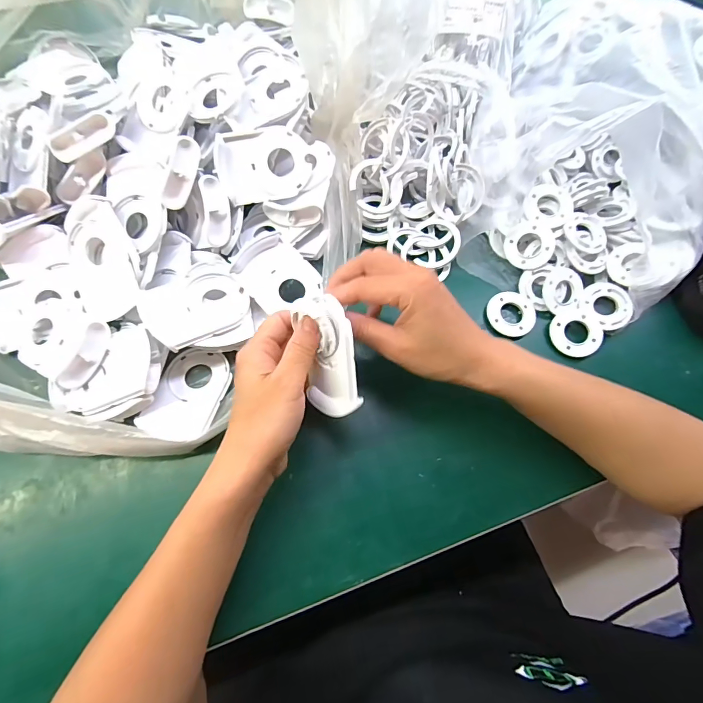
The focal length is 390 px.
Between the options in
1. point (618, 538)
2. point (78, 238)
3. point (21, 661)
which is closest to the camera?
point (21, 661)

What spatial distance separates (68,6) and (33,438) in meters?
0.456

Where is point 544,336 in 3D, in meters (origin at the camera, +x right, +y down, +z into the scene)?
(0.182, -0.014, 0.370)

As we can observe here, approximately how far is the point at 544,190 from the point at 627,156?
0.079m

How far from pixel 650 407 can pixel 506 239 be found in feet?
0.622

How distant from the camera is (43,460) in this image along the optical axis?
319mm

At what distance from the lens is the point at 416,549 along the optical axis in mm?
302

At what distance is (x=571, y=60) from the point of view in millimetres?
422

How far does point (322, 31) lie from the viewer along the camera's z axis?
0.342m

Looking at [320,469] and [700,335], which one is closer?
[320,469]

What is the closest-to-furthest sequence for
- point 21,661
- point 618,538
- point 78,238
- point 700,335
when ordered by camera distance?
point 21,661 < point 78,238 < point 700,335 < point 618,538

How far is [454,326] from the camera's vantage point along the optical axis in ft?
0.868

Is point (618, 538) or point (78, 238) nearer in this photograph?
point (78, 238)

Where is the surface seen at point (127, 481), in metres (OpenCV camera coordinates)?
(-0.179, 0.104, 0.313)

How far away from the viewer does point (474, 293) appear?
1.280 feet

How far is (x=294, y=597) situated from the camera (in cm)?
28.7

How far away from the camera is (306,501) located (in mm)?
313

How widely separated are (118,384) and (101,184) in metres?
0.182

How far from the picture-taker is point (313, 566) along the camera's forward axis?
11.69 inches

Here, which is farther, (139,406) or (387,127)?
(387,127)

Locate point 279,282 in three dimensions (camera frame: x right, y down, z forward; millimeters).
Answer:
(-63, -61, 346)

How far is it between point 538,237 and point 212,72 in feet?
1.112

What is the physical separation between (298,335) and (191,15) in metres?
0.442
